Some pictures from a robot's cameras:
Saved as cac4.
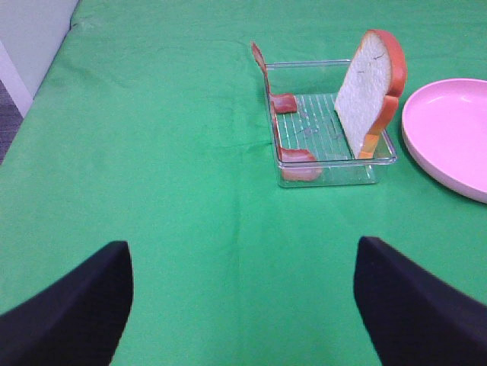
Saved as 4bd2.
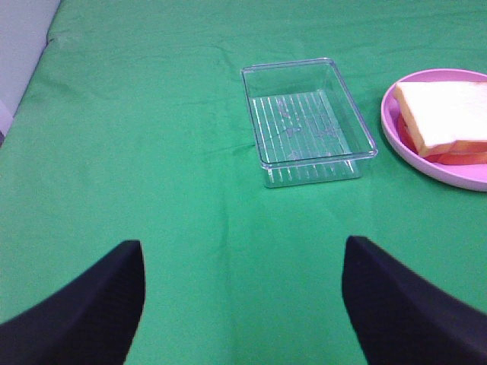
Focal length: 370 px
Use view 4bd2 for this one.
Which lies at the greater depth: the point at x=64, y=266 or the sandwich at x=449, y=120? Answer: the sandwich at x=449, y=120
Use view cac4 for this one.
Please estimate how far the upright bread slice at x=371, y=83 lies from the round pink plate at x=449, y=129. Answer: 6.1 inches
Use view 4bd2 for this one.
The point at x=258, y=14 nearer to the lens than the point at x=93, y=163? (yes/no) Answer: no
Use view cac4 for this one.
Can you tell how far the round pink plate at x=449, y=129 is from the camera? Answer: 19.7 inches
